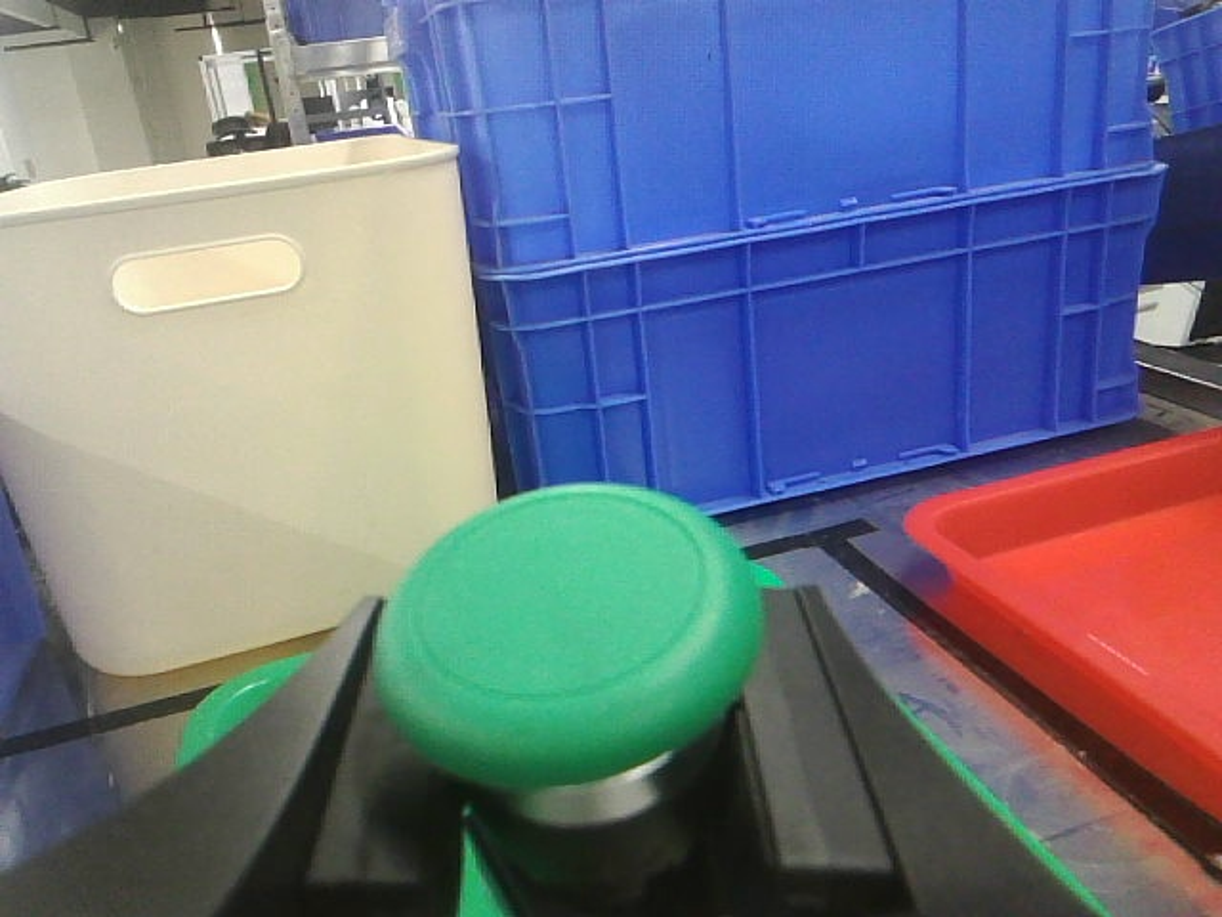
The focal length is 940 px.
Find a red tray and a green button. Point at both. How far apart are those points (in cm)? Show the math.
Red tray: at (1083, 564), depth ≈ 46.5 cm
Green button: at (569, 635), depth ≈ 8.5 cm
Gap in the image plane ≈ 25.0 cm
Depth gap = 46.5 - 8.5 = 38.0 cm
Distance = sqrt(gap in the image plane^2 + depth gap^2) = sqrt(25.0^2 + 38.0^2) = 45.5 cm
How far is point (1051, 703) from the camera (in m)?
0.37
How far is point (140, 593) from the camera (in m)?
0.46
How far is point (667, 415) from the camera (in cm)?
53.5
